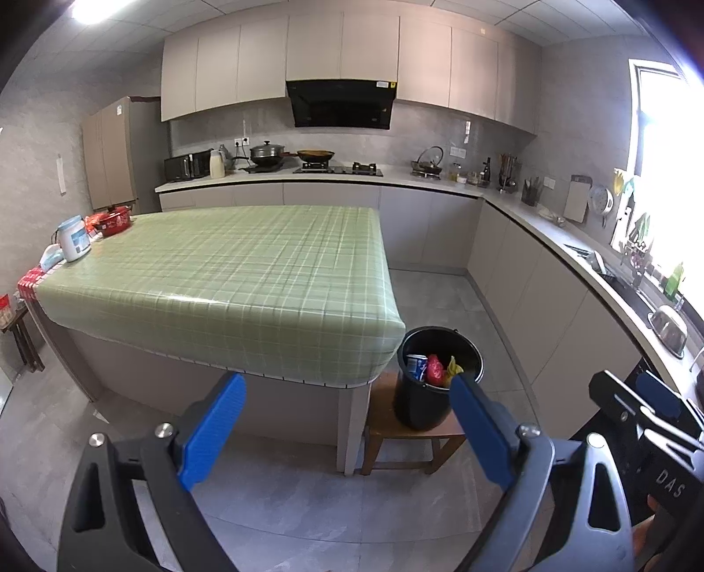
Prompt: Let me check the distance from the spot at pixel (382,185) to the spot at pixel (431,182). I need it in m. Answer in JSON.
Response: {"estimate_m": 0.41}

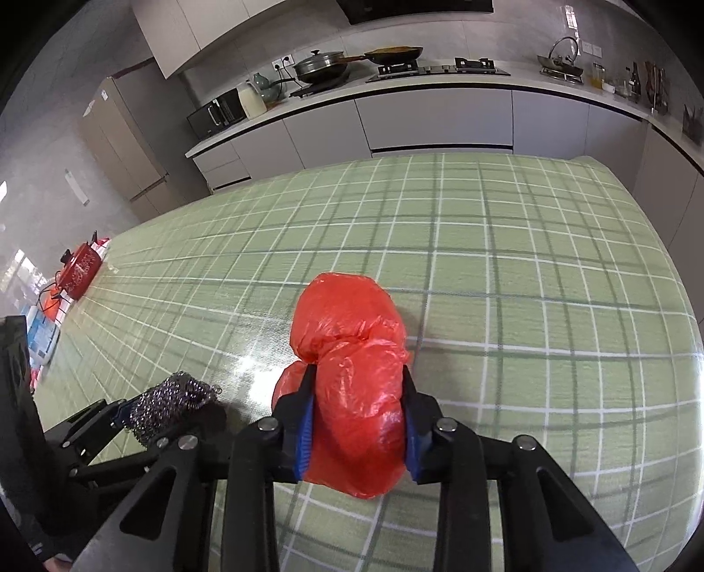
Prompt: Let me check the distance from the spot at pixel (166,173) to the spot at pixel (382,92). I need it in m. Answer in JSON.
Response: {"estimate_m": 1.58}

